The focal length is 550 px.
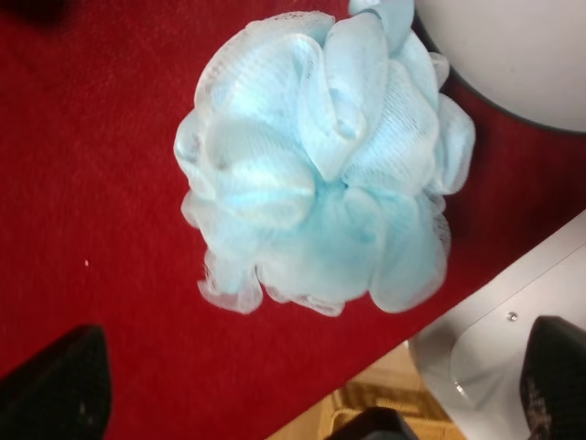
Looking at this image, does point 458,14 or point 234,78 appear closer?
point 234,78

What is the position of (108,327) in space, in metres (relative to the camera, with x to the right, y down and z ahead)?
(-0.116, 0.064, 0.344)

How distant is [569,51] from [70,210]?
310 millimetres

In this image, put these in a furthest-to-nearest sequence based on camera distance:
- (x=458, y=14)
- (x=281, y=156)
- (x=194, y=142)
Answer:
1. (x=458, y=14)
2. (x=194, y=142)
3. (x=281, y=156)

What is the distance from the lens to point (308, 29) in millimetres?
241

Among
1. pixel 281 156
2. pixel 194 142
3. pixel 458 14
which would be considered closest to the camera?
pixel 281 156

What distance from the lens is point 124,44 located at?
0.33m

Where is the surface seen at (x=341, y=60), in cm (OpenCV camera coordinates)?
(1.8, -6.6, 22.7)

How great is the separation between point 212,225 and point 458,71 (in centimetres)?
17.5

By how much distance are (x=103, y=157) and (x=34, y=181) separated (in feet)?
0.14

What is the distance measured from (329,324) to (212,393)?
85 millimetres

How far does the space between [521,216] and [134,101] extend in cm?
24.2

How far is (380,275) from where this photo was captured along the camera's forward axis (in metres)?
0.25

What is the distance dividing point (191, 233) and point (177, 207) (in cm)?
1.8

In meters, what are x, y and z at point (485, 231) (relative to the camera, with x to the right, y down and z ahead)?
(0.115, 0.005, 0.339)

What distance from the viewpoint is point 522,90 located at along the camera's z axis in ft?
1.07

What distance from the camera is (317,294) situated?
0.26m

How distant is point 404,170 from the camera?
0.769ft

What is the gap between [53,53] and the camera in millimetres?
329

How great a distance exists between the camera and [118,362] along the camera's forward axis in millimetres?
346

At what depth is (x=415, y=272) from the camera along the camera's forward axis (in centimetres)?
24.9

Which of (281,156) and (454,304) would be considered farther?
(454,304)

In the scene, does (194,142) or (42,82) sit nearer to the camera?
(194,142)
